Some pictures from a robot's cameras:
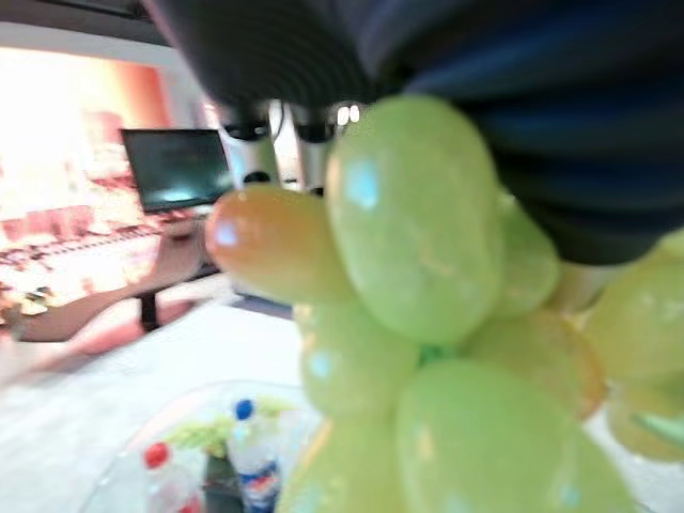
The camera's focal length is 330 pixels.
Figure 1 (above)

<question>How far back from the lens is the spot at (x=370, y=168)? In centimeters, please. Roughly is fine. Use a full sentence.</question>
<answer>The spot at (x=370, y=168) sits 5 cm from the camera.</answer>
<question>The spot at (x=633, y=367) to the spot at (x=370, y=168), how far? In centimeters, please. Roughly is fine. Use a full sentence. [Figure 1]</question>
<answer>The direct distance between the spot at (x=633, y=367) and the spot at (x=370, y=168) works out to 7 cm.</answer>
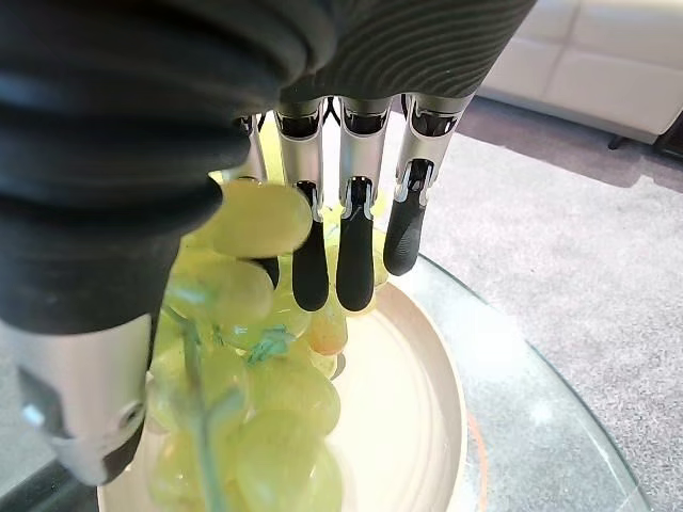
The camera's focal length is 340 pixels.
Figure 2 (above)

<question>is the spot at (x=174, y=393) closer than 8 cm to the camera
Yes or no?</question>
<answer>No</answer>
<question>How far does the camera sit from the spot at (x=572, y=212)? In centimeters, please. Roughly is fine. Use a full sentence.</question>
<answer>By my estimate, the spot at (x=572, y=212) is 86 cm from the camera.</answer>
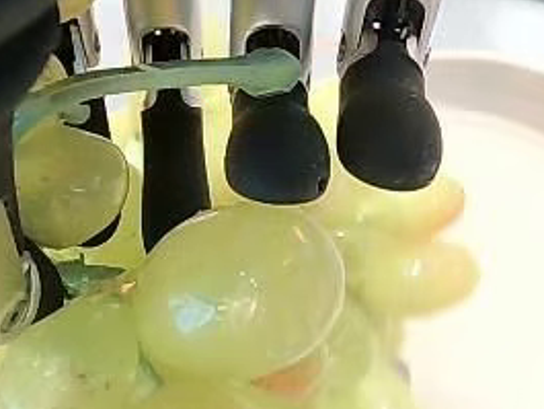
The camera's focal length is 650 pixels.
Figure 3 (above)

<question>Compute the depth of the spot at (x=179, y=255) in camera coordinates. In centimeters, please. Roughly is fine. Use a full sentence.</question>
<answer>The camera depth at the spot at (x=179, y=255) is 10 cm.</answer>
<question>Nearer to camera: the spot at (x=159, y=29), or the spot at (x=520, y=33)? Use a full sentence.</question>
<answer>Of the spot at (x=159, y=29) and the spot at (x=520, y=33), nearest the camera position is the spot at (x=159, y=29).</answer>
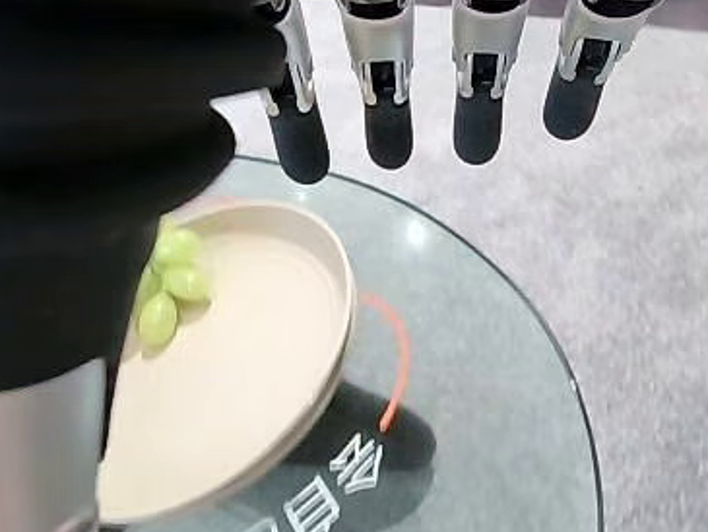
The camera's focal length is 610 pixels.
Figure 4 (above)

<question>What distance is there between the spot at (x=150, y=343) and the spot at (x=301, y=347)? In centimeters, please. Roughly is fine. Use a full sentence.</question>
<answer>The segment joining the spot at (x=150, y=343) and the spot at (x=301, y=347) has a length of 9 cm.</answer>
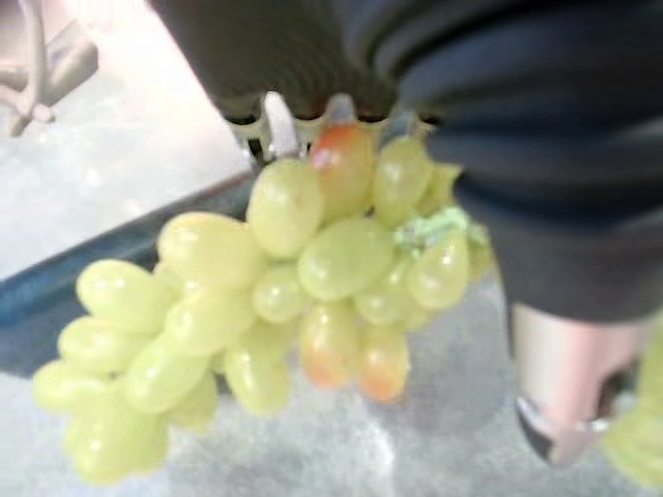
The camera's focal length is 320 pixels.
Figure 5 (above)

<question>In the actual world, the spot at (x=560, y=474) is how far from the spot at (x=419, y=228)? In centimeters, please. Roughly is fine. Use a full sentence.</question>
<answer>Taking depth into account, the spot at (x=560, y=474) and the spot at (x=419, y=228) are 47 cm apart.</answer>
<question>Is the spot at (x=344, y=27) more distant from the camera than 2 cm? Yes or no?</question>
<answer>Yes</answer>
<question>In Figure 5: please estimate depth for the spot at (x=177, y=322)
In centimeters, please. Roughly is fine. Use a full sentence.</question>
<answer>The spot at (x=177, y=322) lies at roughly 9 cm from the camera.</answer>
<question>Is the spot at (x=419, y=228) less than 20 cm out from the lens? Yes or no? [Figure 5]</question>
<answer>Yes</answer>
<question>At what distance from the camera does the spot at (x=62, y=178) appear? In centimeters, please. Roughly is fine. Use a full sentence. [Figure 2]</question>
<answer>The distance between the lens and the spot at (x=62, y=178) is 4 cm.</answer>
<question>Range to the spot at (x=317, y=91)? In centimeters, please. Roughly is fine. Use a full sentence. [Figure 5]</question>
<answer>In camera coordinates, the spot at (x=317, y=91) has a depth of 7 cm.</answer>
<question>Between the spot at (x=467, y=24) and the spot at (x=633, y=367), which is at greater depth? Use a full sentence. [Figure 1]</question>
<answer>In terms of distance to the camera, between the spot at (x=467, y=24) and the spot at (x=633, y=367) the larger belongs to the spot at (x=633, y=367).</answer>
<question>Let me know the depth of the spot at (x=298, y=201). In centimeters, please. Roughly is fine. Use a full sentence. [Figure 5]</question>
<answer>The camera depth at the spot at (x=298, y=201) is 8 cm.</answer>
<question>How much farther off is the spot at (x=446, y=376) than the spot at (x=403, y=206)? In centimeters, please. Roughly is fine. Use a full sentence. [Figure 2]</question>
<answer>The distance from the camera to the spot at (x=446, y=376) minus the distance to the spot at (x=403, y=206) comes out to 5 cm.</answer>
